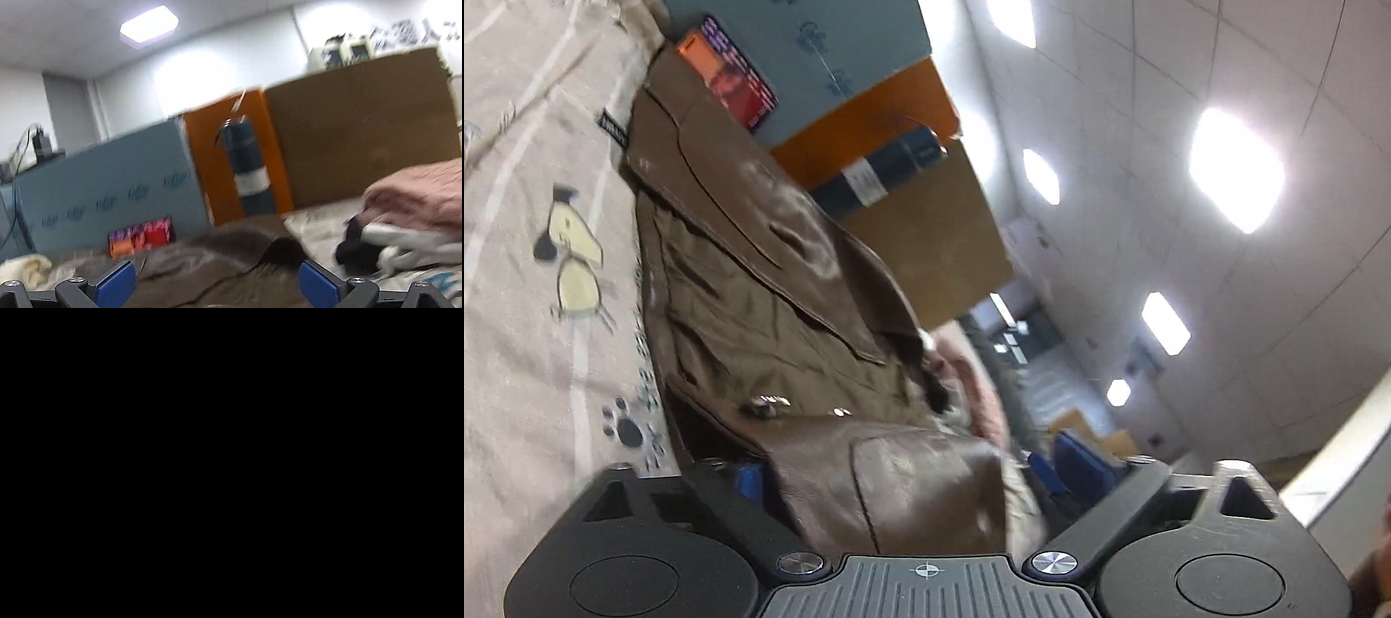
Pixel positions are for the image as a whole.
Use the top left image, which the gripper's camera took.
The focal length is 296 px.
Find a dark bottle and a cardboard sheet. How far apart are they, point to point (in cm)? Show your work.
Dark bottle: pixel (249, 168), depth ≈ 56.1 cm
Cardboard sheet: pixel (363, 129), depth ≈ 53.2 cm
Offset in the image plane ≈ 24.9 cm
Depth offset = 56.1 − 53.2 = 2.9 cm
Distance = √(offset in the image plane² + depth offset²) = √(24.9² + 2.9²) = 25.1 cm
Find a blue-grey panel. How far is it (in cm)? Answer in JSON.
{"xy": [99, 192], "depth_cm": 64.4}
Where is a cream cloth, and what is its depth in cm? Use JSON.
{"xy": [16, 267], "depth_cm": 57.6}
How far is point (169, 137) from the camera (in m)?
0.625
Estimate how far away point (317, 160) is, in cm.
59.2
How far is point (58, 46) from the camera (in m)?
2.759
